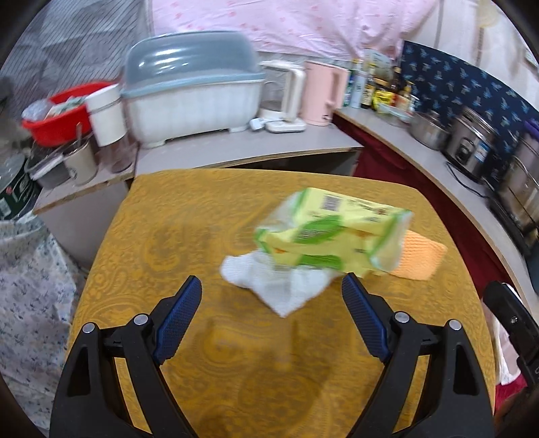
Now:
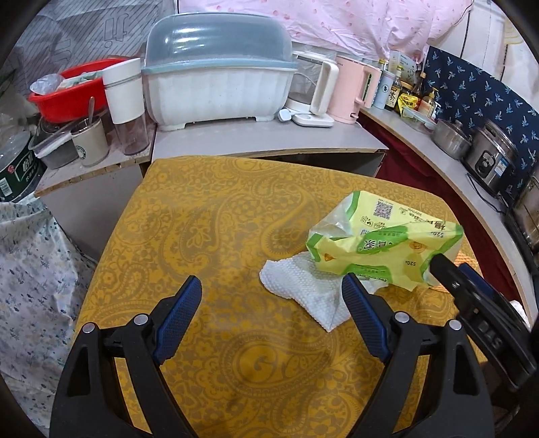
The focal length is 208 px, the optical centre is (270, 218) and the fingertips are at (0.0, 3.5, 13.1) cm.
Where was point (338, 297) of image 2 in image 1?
[288, 285]
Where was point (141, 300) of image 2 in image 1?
[125, 295]
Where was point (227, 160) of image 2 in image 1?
[197, 171]
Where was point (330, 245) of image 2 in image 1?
[274, 238]
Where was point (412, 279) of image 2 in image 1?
[363, 266]
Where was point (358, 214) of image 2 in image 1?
[305, 209]
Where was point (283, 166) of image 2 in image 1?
[248, 173]
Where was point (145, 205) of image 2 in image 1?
[128, 216]
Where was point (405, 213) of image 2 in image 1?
[353, 204]
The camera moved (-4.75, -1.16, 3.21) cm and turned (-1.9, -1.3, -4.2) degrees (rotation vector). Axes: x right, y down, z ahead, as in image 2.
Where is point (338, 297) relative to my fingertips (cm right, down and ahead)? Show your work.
In image 1: (288, 285)
Lens distortion: too large to triangulate
Depth ≈ 18.6 cm
Right of the camera ≈ 6.7 cm
Down from the camera ≈ 7.8 cm
Offset = (right, down, depth) - fingertips = (6.7, 7.8, 18.6) - (0.0, 3.5, 13.1) = (6.7, 4.3, 5.5) cm
Between the fingers? no
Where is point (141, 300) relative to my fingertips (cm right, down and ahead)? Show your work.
In image 1: (125, 295)
Lens distortion: significant, but it mostly cancels in the depth
With the camera's turn undone = (125, 295) rotated by (1.9, 1.3, 4.2) degrees = (129, 276)
Disparity in y = 276 - 300 = -24 px
Pixels from centre = 276 - 218 = 58 px
Depth = (focal length × move down - pixels from centre × move ahead) / disparity = (208 × (-1.16) - 58 × 3.21) / (-24) = (-241.28 - 186.18) / (-24) = -427.46 / (-24) = 17.8 cm
Right of the camera ≈ -13.8 cm
Down from the camera ≈ 8.8 cm
Offset = (right, down, depth) - fingertips = (-13.8, 8.8, 17.8) - (0.0, 3.5, 13.1) = (-13.8, 5.3, 4.7) cm
Between the fingers? no
